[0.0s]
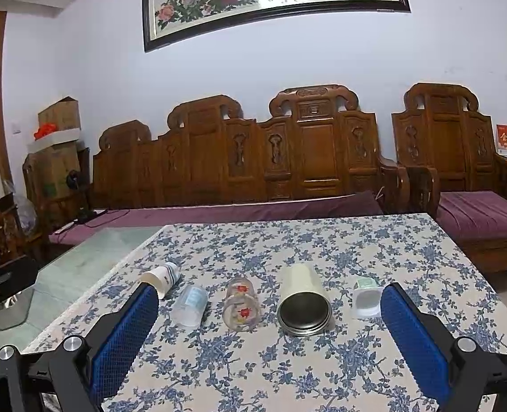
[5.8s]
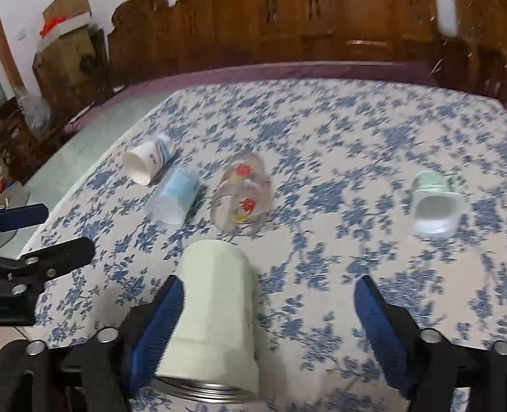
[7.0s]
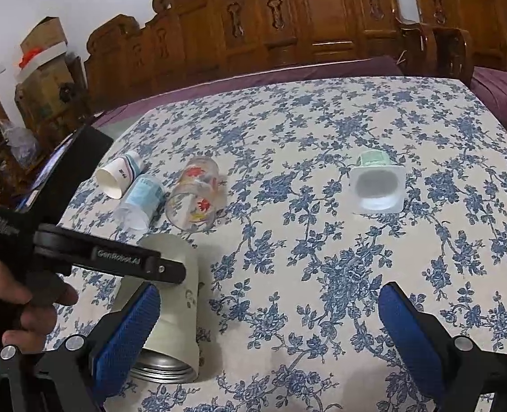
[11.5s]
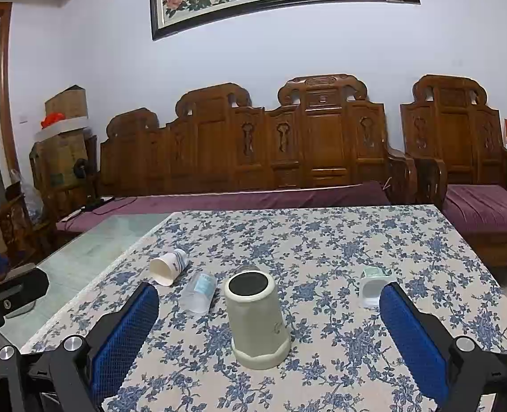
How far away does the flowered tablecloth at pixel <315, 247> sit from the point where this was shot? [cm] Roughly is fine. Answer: About 67 cm.
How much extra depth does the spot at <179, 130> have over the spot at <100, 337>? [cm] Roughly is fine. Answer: About 168 cm.
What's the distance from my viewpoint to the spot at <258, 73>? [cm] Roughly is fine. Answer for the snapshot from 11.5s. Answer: About 154 cm.
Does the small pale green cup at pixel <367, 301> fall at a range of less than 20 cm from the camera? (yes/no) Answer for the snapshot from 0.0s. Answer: No.
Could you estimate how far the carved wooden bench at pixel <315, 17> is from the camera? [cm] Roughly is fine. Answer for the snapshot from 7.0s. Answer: About 106 cm.
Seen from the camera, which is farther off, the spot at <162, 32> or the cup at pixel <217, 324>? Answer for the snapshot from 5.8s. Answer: The spot at <162, 32>.
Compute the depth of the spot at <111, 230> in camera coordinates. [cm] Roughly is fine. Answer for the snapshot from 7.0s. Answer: About 41 cm.
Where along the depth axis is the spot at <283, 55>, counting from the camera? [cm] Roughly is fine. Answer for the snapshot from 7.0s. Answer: About 121 cm.
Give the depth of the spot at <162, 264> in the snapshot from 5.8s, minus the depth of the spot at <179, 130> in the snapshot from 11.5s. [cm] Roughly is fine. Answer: -143 cm.
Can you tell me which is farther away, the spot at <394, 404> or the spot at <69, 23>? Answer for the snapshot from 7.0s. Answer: The spot at <69, 23>.
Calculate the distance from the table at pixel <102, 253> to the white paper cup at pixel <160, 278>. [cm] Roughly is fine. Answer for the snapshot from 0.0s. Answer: About 46 cm.
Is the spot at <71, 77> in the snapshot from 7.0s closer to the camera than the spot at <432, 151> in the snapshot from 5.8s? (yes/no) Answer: No.
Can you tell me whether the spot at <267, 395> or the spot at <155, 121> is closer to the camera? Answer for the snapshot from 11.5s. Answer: The spot at <267, 395>.
